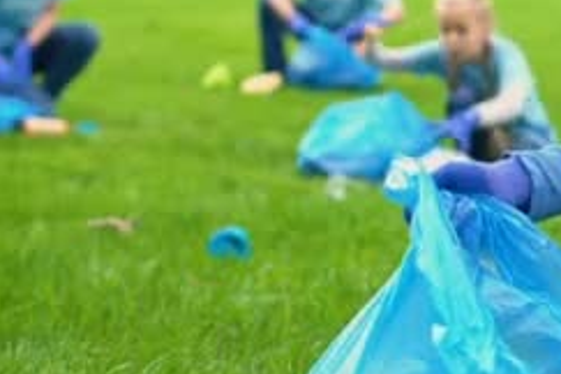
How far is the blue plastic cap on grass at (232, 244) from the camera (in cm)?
466.8
